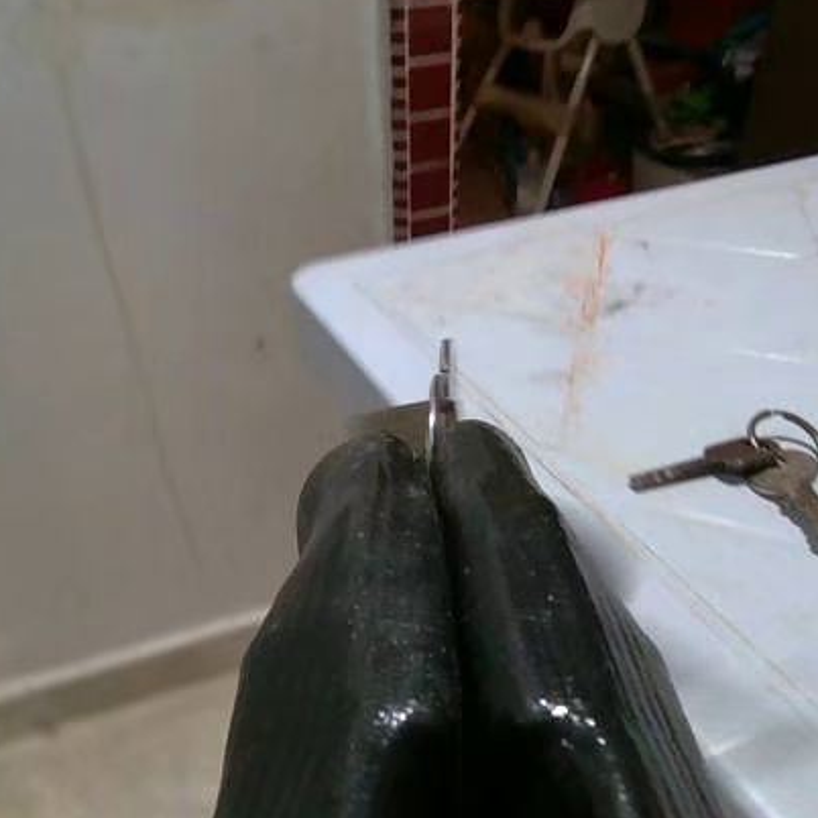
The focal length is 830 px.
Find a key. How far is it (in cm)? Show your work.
Location: (737, 458)
Opposite edges: (648, 470), (775, 453)
Apparent span = √((775 - 648)² + (470 - 453)²) = 128 px
Actual span ≈ 4.6 cm
Distance from the camera = focal length × actual span / apparent span = 830 × 4.6 / 128 = 29.8 cm
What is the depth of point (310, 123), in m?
0.833
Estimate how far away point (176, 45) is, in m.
0.772
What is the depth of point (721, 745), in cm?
20.1
